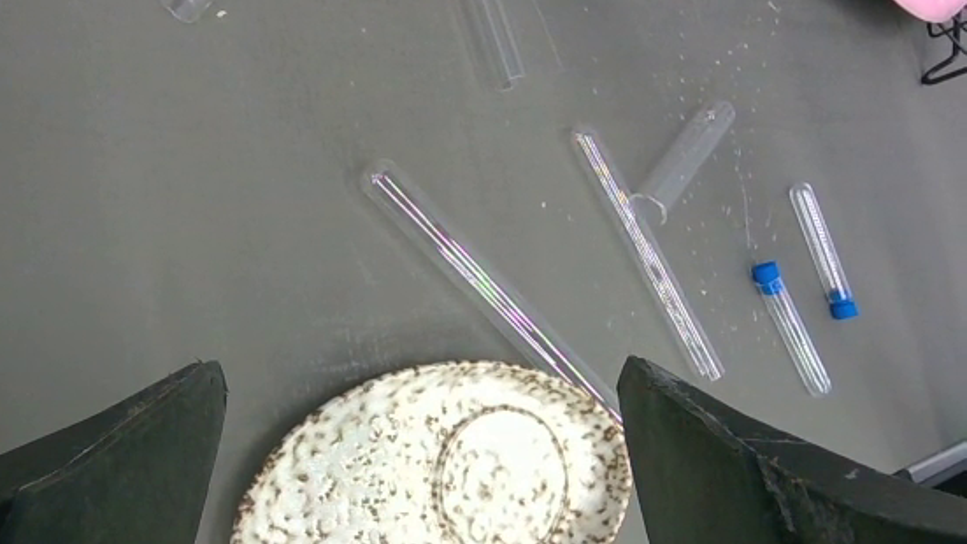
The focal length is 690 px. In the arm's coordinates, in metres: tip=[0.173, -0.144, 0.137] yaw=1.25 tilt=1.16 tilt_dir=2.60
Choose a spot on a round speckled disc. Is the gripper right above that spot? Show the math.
Round speckled disc: pixel (450, 497)
Going straight down, the gripper lands at: (270, 409)
Offset right in the image: about 0.075 m
Offset up in the image: about -0.033 m
Image right, in the arm's axes = (cos(yaw), sin(yaw)) = (cos(1.25), sin(1.25)) = (0.315, 0.949)
Image up, in the arm's axes = (-sin(yaw), cos(yaw)) = (-0.949, 0.315)
Move = offset right * image right + offset up * image up = 0.075 * (0.315, 0.949) + (-0.033) * (-0.949, 0.315) = (0.055, 0.061) m
Goal = tip + move = (0.173, -0.144) + (0.055, 0.061) = (0.228, -0.083) m
Distance to move = sqrt(0.055^2 + 0.061^2) = 0.082 m
Lined up (within 0.02 m)? 0.082 >= 0.02, so no
